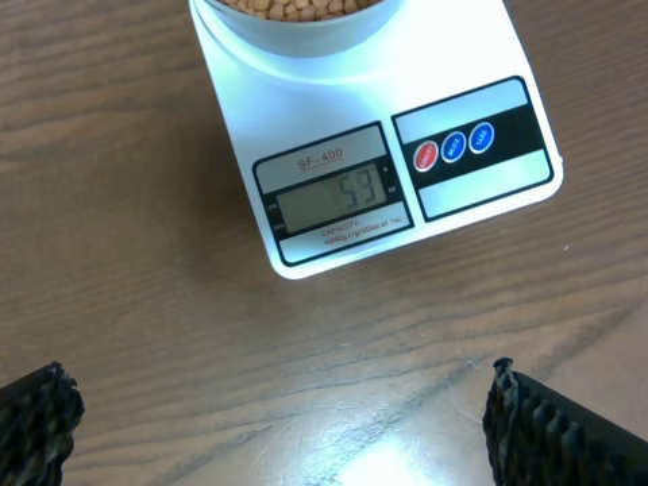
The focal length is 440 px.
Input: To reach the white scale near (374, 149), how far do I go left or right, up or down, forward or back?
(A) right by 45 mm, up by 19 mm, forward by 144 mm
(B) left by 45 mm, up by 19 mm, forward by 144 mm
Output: (A) right by 45 mm, up by 19 mm, forward by 144 mm
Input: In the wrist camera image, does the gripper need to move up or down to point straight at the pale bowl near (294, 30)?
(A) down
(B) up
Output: (B) up
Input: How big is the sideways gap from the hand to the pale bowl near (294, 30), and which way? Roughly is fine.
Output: Right by 5 mm.
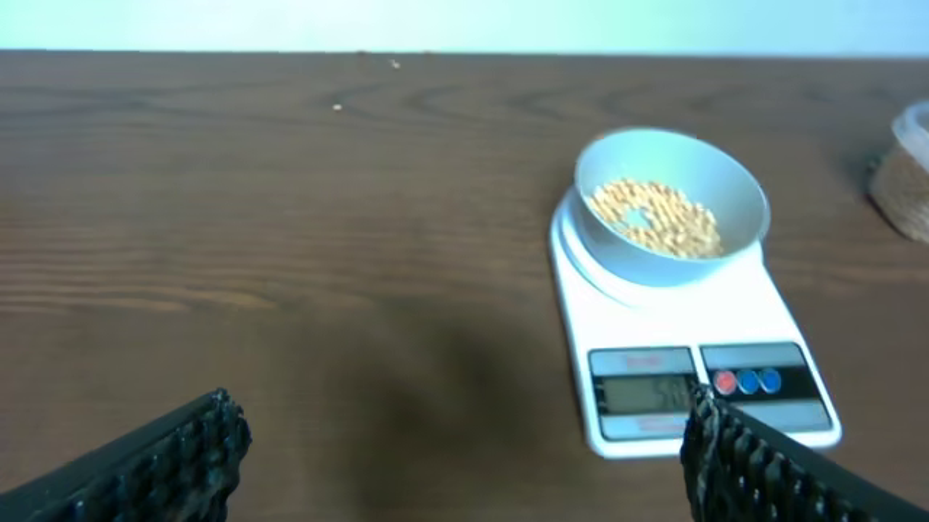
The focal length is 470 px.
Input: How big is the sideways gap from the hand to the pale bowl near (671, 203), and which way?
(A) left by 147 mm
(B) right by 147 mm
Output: (B) right by 147 mm
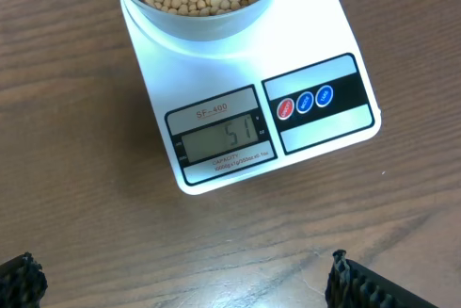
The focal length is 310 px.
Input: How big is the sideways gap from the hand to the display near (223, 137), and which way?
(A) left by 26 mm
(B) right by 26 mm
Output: (B) right by 26 mm
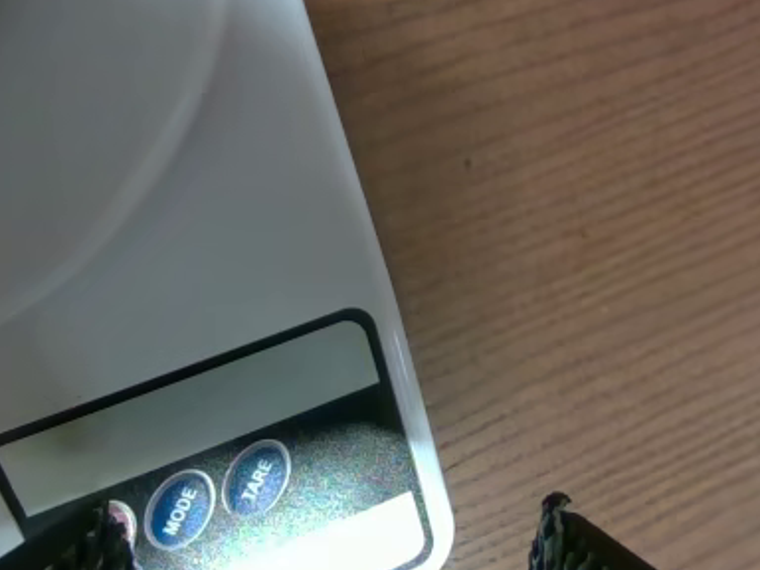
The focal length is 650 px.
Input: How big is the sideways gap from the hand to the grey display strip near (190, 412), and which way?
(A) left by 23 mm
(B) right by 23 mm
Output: (A) left by 23 mm
